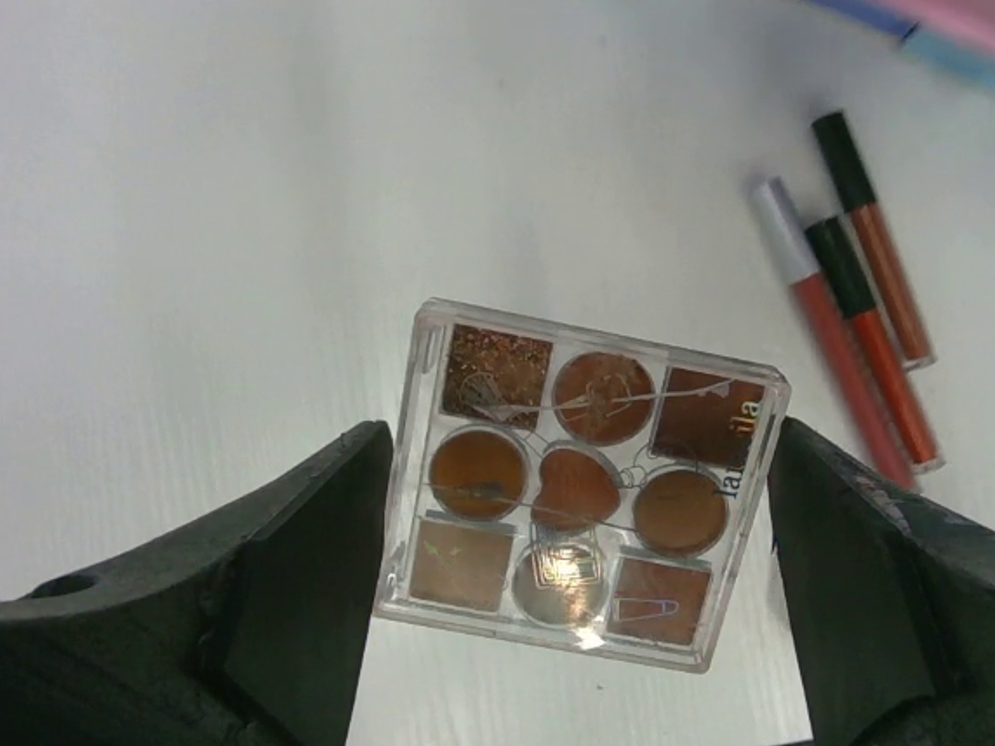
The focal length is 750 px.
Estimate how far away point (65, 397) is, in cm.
27.7
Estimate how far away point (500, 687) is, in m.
0.28
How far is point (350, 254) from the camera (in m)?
0.28
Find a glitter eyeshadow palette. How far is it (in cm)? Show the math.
Position in the image: (587, 444)
Endpoints: (396, 455), (749, 522)
Apparent span = √((749 - 396)² + (522 - 455)²) = 359 px
Physical span ≈ 6.8 cm
Depth = focal length × physical span / apparent span = 750 × 6.8 / 359 = 14.2 cm
